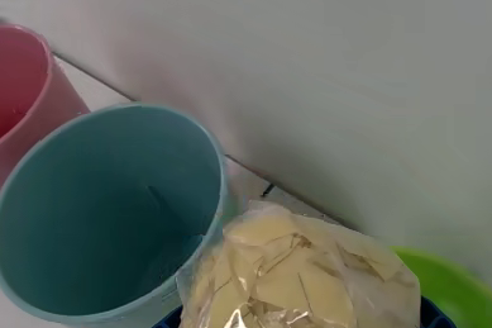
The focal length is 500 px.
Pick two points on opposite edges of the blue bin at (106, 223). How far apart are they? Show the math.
Real span ≈ 17.2 cm
Opposite edges: (49, 321), (167, 109)
Apparent span = √((167 - 49)² + (321 - 109)²) = 243 px
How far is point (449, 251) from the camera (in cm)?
45.8
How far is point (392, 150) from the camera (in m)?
0.398
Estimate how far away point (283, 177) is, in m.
0.565
